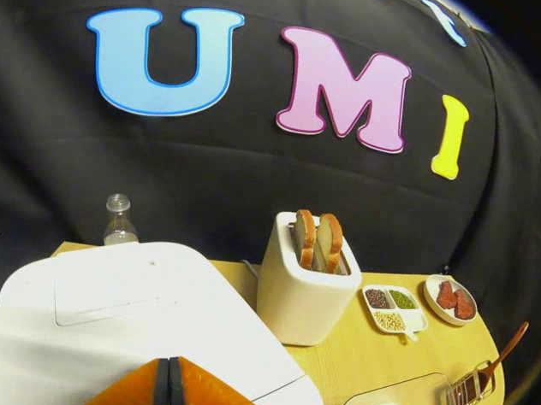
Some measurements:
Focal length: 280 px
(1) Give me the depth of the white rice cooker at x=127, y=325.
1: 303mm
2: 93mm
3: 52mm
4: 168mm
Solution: 4
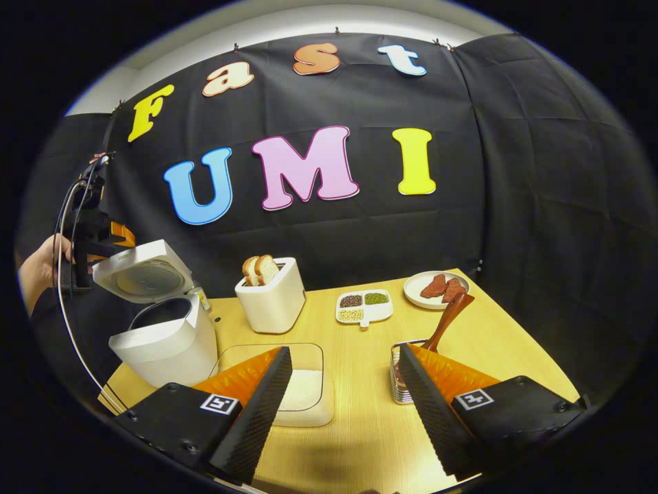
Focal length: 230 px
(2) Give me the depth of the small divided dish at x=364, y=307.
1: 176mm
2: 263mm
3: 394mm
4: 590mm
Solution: 4
